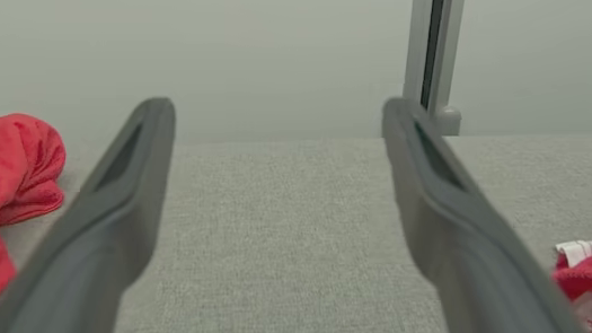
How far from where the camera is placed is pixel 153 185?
3.48 inches

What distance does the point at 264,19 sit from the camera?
0.73 metres

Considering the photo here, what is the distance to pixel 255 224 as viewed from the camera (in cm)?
37.3

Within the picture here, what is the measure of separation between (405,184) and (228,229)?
0.940 ft

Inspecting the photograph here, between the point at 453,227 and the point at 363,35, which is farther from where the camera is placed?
the point at 363,35

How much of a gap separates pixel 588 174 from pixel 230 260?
0.940 ft

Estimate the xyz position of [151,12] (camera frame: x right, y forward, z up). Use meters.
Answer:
(-0.194, 0.710, 0.204)

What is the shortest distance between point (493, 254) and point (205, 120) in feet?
2.45

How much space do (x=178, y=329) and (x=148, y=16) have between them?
522 millimetres

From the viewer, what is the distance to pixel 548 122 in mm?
883

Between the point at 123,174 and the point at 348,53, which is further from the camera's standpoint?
the point at 348,53

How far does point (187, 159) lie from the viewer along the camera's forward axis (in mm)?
459

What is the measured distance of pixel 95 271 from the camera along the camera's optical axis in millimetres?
72

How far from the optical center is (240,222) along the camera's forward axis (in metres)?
0.38

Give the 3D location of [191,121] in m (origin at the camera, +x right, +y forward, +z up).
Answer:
(-0.153, 0.797, 0.066)

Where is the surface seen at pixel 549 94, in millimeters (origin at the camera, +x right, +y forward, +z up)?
(399, 856, 114)

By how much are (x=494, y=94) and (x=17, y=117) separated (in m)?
0.69

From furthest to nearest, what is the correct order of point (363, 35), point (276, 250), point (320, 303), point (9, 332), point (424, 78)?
point (424, 78), point (363, 35), point (276, 250), point (320, 303), point (9, 332)

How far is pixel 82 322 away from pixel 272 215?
315 millimetres

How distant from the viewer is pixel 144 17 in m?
0.71

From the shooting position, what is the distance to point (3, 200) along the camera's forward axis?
1.087 ft

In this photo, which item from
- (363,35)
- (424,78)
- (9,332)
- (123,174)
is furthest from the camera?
(424,78)

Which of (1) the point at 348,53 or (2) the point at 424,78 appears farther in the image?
(2) the point at 424,78
